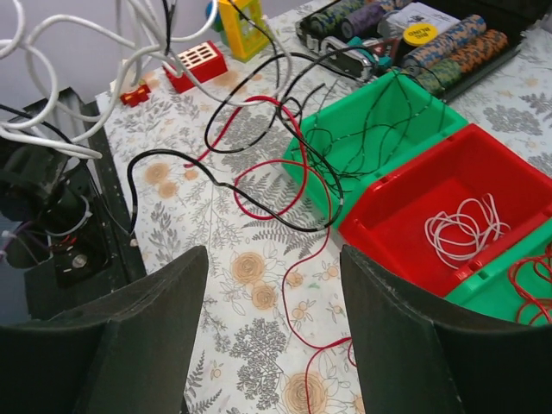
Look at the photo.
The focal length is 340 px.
remaining fingertip advance to the red tray at [470, 166]? Measure in centimeters. Number only.
Answer: 20.2
Is the fingertip distance to the green tray at [341, 120] shorter than 70 cm?
Answer: yes
Test item: indicate whether the red tray at [470, 166] is located left or right of the gripper.
Answer: right
